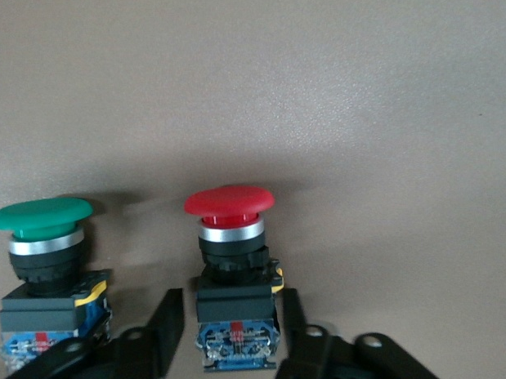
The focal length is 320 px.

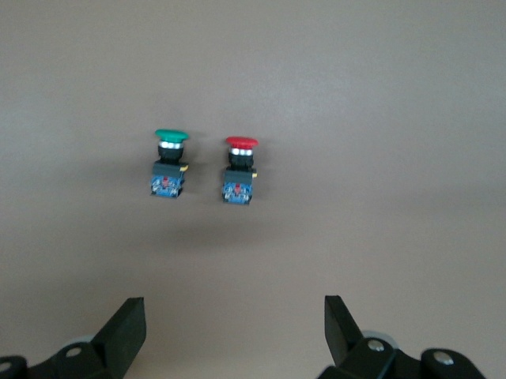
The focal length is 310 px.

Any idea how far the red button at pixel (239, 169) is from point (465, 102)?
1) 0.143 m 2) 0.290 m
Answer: 2
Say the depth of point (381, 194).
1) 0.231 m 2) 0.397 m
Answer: 2
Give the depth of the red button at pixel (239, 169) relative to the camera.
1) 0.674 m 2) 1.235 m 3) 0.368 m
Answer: 3
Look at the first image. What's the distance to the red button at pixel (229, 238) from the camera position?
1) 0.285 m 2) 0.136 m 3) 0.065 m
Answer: 2
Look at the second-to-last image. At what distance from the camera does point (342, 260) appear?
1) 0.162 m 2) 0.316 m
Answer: 1
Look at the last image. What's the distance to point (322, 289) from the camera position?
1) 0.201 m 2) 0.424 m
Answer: 2
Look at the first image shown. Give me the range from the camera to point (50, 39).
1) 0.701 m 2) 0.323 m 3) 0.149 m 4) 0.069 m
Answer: 3
